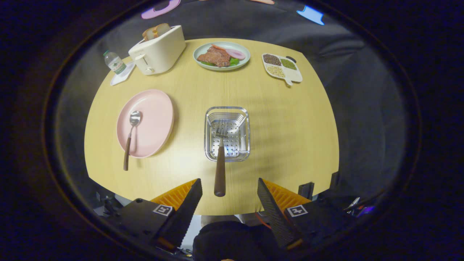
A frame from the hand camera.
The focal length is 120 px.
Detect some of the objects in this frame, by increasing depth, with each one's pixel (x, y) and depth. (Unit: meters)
1. spoon with brown handle: [135, 117]; 0.261 m
2. pink plate: [154, 127]; 0.282 m
3. brown steak: [220, 58]; 0.301 m
4. plate with steak: [215, 56]; 0.304 m
5. white divided tray: [291, 75]; 0.360 m

